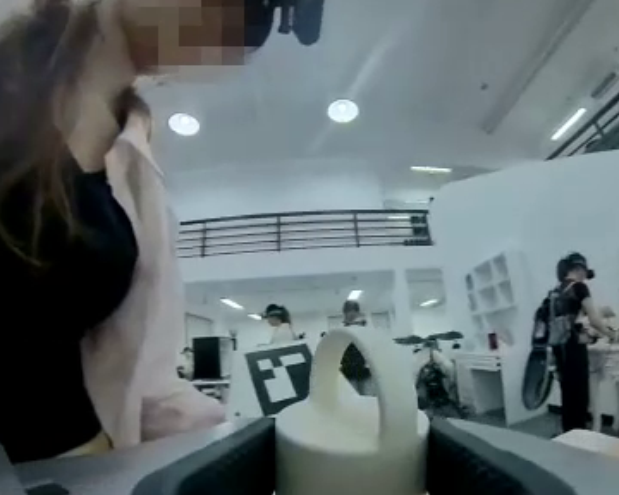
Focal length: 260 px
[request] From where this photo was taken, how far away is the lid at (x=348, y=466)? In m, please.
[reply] roughly 0.06 m
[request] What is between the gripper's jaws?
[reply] A cream-coloured object with a loop handle is between the gripper's jaws.
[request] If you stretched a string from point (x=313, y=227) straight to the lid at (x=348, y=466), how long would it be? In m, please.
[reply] roughly 4.62 m
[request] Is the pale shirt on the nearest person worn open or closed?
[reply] Worn open
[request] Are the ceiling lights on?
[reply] Yes, the ceiling lights are on.
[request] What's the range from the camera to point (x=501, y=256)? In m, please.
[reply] roughly 2.40 m
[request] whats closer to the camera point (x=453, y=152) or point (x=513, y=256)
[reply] point (x=513, y=256)
